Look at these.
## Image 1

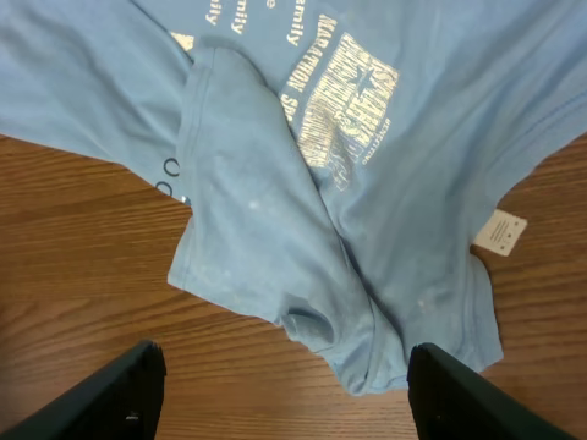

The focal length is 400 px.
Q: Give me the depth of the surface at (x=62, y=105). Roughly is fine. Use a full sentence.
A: The surface at (x=62, y=105) lies at roughly 0.32 m from the camera.
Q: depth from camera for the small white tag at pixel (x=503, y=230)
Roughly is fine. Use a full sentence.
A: Measured from the camera, the small white tag at pixel (x=503, y=230) is 0.26 m away.
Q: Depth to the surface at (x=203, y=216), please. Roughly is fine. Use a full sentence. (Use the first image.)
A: Measured from the camera, the surface at (x=203, y=216) is 0.31 m away.
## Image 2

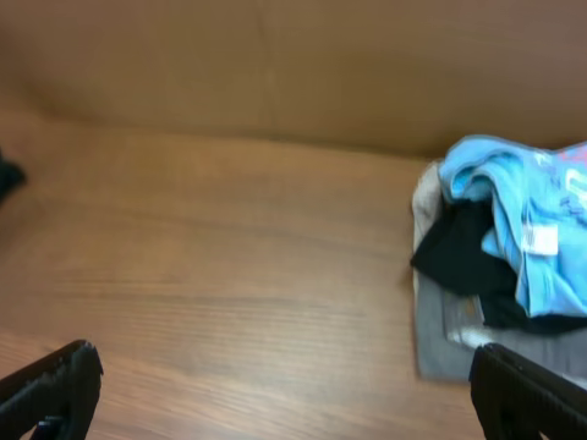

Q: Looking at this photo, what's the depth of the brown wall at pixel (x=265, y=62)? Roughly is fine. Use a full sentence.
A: The distance between the camera and the brown wall at pixel (x=265, y=62) comes out to 0.51 m.
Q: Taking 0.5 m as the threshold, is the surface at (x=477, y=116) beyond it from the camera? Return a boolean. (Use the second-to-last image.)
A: False
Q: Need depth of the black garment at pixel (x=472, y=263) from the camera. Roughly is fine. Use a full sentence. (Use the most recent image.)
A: In camera coordinates, the black garment at pixel (x=472, y=263) has a depth of 0.43 m.
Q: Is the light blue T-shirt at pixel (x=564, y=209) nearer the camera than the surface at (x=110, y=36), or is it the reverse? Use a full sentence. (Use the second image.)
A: From the camera's viewpoint, the closer of the light blue T-shirt at pixel (x=564, y=209) and the surface at (x=110, y=36) is the light blue T-shirt at pixel (x=564, y=209).
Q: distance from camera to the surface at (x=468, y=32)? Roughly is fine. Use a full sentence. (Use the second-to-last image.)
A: Looking through the camera, the surface at (x=468, y=32) is about 0.23 m away.
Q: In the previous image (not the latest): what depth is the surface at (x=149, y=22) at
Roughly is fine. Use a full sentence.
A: The surface at (x=149, y=22) sits 0.29 m from the camera.
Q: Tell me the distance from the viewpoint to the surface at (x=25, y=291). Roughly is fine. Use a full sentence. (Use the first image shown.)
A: The distance between the camera and the surface at (x=25, y=291) comes out to 0.39 m.
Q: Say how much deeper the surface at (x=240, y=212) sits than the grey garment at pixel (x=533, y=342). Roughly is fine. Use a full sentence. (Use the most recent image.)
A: The front-to-back separation from the grey garment at pixel (x=533, y=342) back to the surface at (x=240, y=212) is 0.15 m.
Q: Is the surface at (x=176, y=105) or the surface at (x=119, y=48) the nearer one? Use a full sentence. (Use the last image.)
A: Between the surface at (x=176, y=105) and the surface at (x=119, y=48), the one closer to the camera is the surface at (x=119, y=48).
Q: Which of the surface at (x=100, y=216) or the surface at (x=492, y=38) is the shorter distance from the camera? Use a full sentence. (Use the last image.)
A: In the depth comparison of the surface at (x=100, y=216) and the surface at (x=492, y=38), the closer one is the surface at (x=492, y=38).
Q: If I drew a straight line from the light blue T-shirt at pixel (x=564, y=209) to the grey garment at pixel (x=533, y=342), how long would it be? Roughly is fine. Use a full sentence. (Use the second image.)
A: The actual distance between the light blue T-shirt at pixel (x=564, y=209) and the grey garment at pixel (x=533, y=342) is close to 0.16 m.
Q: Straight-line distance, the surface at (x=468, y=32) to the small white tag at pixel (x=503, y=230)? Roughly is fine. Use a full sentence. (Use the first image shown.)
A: The distance of the surface at (x=468, y=32) from the small white tag at pixel (x=503, y=230) is about 0.12 m.
